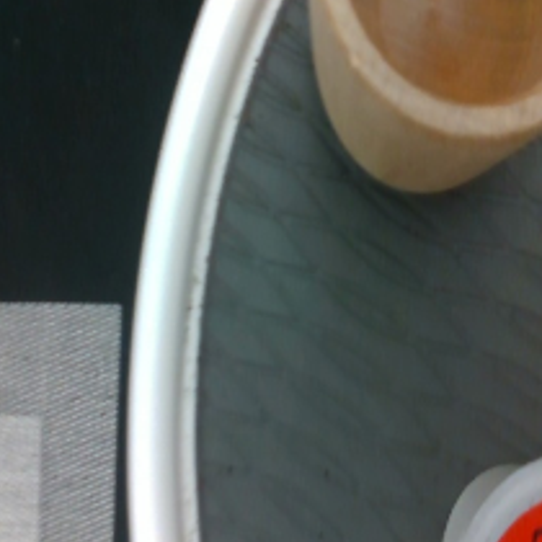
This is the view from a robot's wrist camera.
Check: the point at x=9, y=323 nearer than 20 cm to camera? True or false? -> False.
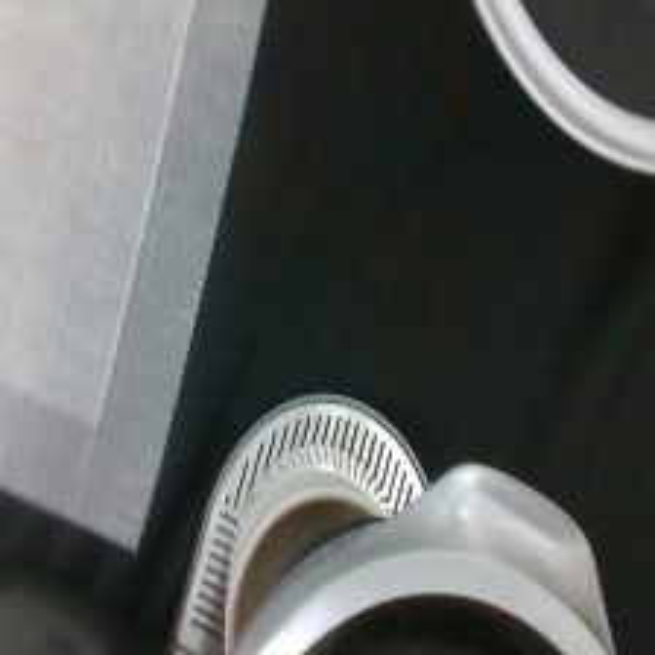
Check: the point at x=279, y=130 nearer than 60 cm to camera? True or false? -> True.
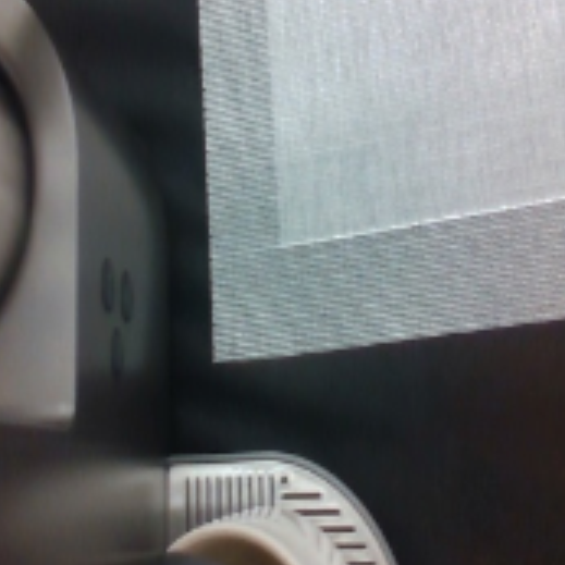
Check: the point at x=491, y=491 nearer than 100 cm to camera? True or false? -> True.
